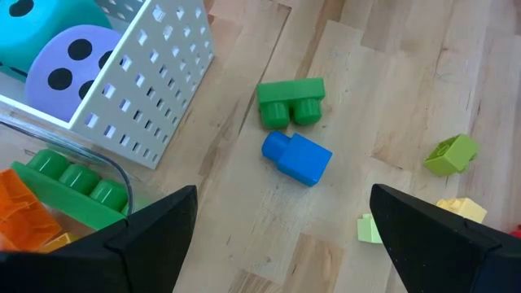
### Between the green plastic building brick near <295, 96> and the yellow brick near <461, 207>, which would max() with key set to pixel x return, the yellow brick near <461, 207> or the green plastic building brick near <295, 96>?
the yellow brick

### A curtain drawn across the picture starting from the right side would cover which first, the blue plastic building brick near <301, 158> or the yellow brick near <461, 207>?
the yellow brick

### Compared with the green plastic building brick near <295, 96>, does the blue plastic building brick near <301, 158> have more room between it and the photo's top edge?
yes

